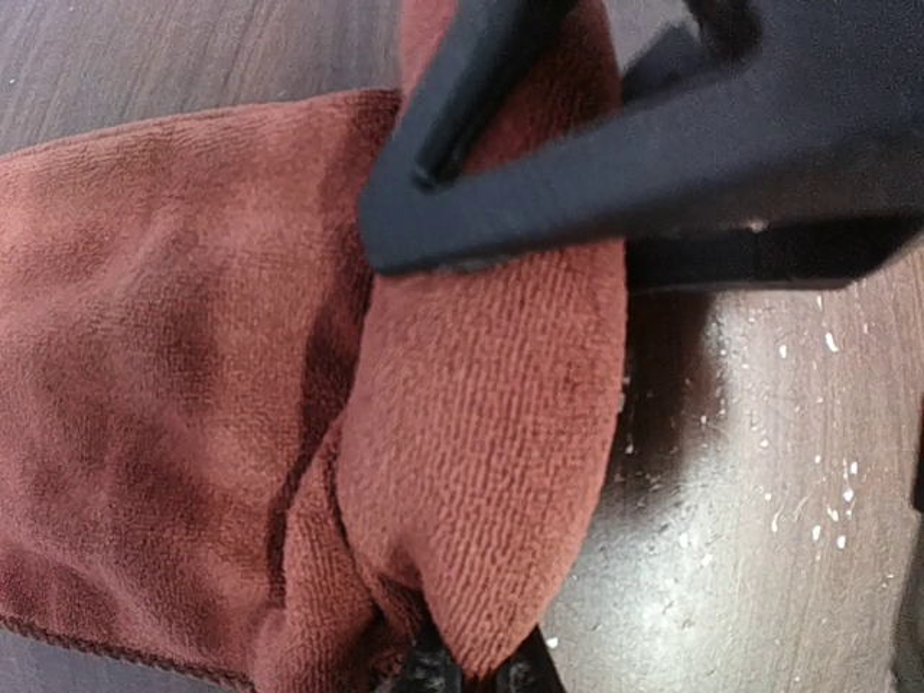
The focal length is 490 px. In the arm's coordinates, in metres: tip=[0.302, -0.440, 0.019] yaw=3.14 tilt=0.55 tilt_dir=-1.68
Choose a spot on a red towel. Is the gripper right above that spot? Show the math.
Red towel: pixel (267, 448)
Where the gripper would land: (478, 603)
Gap right in the image ≈ -0.045 m
Gap up in the image ≈ 0.035 m
Image right, in the arm's axes = (cos(yaw), sin(yaw)) = (cos(3.14), sin(3.14)) = (-1.000, 0.002)
Image up, in the arm's axes = (-sin(yaw), cos(yaw)) = (-0.002, -1.000)
Move = gap right * image right + gap up * image up = -0.045 * (-1.000, 0.002) + 0.035 * (-0.002, -1.000) = (0.045, -0.035) m
Goal = tip + move = (0.302, -0.440) + (0.045, -0.035) = (0.347, -0.475) m
Length of the move = sqrt(0.045^2 + (-0.035)^2) = 0.057 m
Lined up (within 0.02 m)? 0.057 >= 0.02, so no
